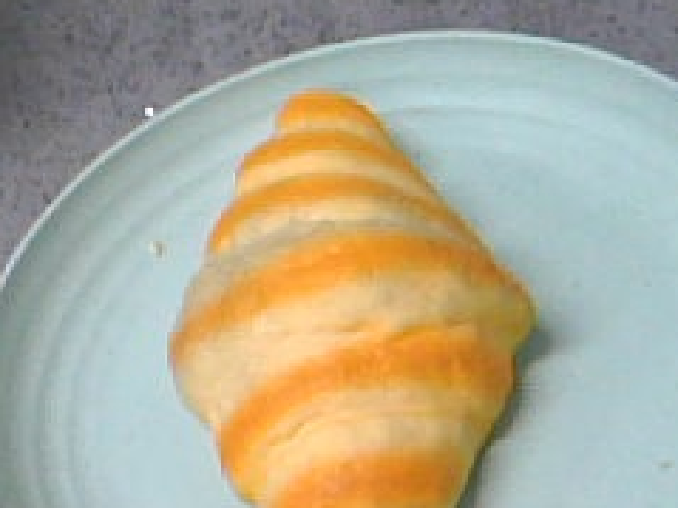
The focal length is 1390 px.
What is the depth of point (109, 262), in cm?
39.2
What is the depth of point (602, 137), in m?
0.366
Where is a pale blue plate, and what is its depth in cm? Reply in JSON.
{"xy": [665, 245], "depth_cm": 34.5}
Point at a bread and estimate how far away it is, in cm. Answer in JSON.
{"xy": [350, 336], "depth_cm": 30.3}
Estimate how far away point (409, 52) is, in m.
0.395
